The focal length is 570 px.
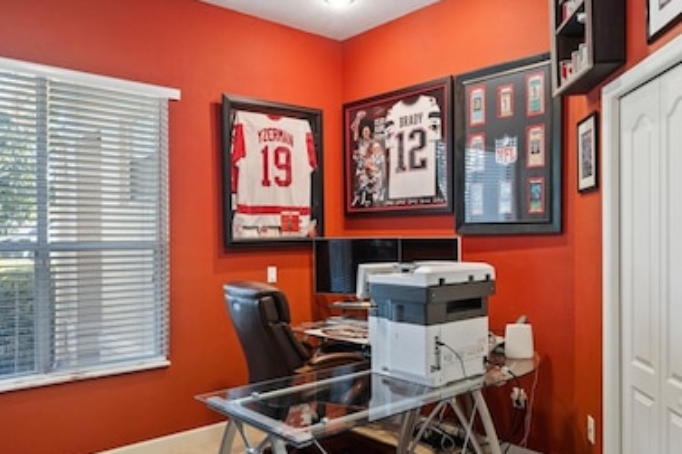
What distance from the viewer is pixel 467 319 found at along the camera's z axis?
244 cm

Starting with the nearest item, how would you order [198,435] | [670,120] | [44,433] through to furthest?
[670,120], [44,433], [198,435]

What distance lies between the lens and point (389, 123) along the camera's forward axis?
4.20 m

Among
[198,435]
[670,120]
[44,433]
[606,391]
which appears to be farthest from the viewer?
[198,435]

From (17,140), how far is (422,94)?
8.18 ft

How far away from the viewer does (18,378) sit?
3.18 meters

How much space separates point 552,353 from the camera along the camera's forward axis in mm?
3195

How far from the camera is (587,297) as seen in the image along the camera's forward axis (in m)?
2.81

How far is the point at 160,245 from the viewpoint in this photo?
3.71m

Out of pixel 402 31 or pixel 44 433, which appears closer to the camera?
pixel 44 433

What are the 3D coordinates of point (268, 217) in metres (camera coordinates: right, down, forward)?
(-0.52, -0.07, 4.17)

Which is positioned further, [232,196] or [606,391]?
[232,196]

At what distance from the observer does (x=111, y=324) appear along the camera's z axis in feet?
11.6

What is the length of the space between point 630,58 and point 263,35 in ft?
8.84

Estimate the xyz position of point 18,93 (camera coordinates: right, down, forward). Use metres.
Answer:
(-1.75, -0.73, 3.19)

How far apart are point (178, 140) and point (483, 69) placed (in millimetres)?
2018

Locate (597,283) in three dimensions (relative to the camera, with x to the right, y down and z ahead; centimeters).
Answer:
(122, 27, 267)

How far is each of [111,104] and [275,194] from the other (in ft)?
4.10

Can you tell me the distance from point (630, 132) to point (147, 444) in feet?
10.5

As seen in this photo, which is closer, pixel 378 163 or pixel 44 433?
pixel 44 433

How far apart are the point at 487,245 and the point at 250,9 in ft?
7.60

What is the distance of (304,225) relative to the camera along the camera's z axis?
14.4 ft

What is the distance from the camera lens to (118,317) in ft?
11.7
